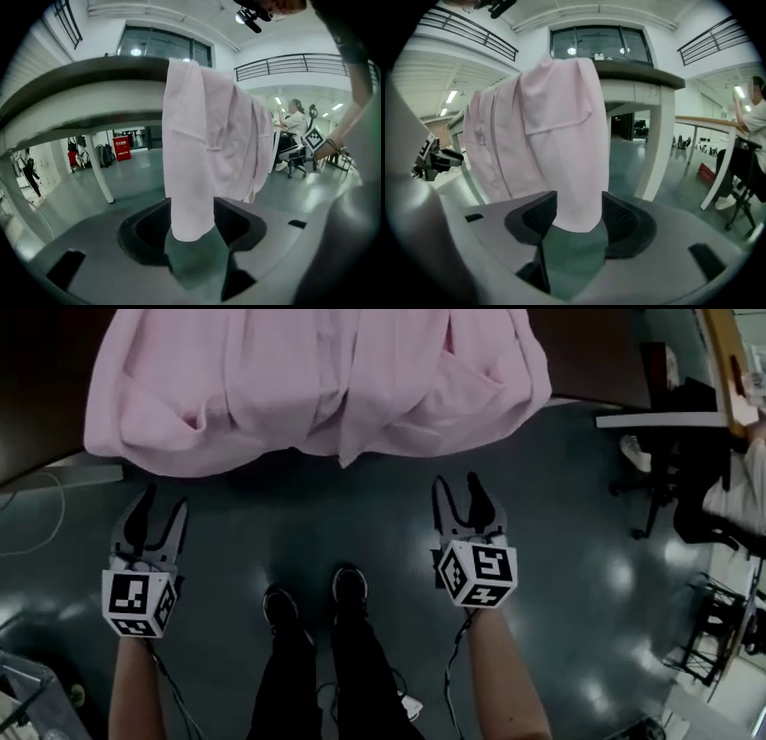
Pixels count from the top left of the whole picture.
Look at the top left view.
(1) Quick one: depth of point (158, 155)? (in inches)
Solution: ~78.3 in
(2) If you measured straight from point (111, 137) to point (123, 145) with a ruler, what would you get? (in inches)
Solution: ~24.9 in
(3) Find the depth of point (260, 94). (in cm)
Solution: ~321.2 cm
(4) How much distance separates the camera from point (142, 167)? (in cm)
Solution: ~133.8 cm
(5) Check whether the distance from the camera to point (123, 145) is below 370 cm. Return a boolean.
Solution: true
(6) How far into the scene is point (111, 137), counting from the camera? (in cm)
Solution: ~189.4 cm
